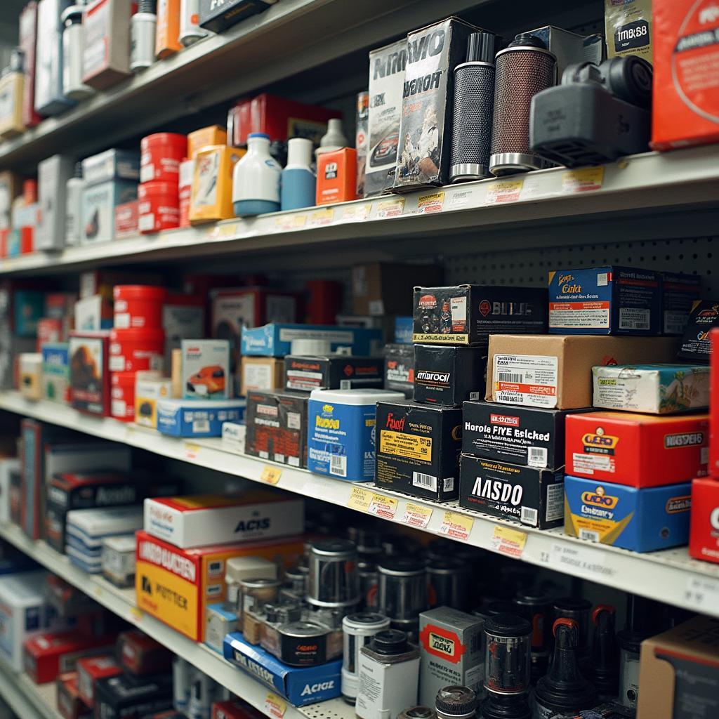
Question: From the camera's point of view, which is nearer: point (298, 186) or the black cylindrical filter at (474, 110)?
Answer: black cylindrical filter at (474, 110)

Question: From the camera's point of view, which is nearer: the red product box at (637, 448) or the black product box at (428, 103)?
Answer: red product box

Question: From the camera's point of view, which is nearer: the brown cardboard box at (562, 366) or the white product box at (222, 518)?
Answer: brown cardboard box

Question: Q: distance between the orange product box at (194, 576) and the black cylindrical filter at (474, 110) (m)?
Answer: 0.85

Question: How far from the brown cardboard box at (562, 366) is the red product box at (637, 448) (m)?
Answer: 0.13

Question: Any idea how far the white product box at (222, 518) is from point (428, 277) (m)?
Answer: 0.50

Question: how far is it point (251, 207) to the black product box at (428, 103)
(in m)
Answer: 0.39

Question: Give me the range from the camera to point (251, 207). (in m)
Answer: 1.61

